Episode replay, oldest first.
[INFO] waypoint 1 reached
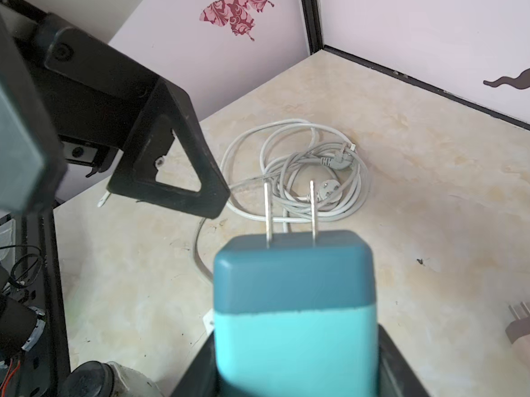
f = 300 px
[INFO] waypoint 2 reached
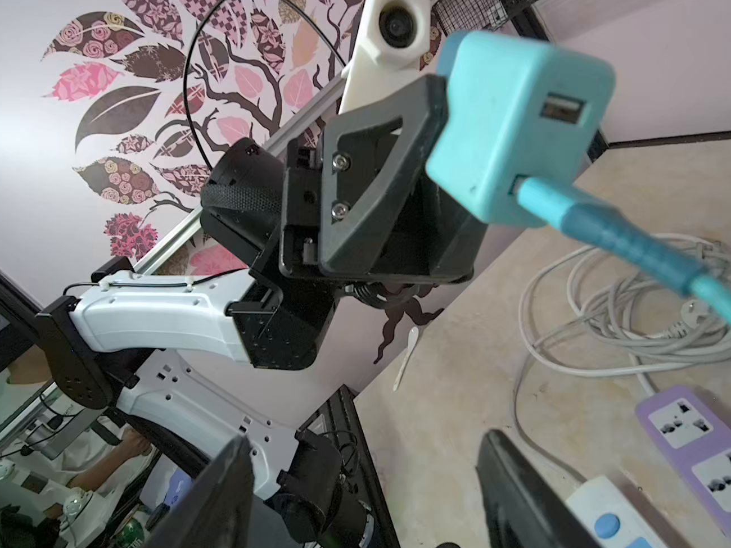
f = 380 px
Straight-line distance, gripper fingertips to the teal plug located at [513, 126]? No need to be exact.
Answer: 0.08 meters.
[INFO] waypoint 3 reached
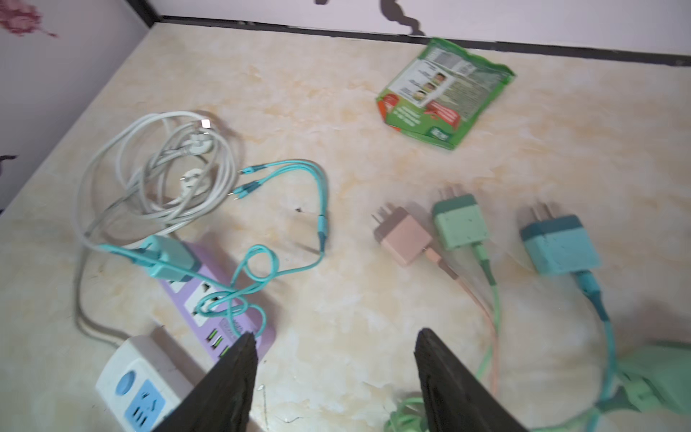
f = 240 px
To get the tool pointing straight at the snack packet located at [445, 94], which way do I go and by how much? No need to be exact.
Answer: Right: 0.15 meters, up: 0.07 meters.
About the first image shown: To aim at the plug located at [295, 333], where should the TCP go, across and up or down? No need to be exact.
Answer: Right: 0.00 meters, up: 0.02 meters.
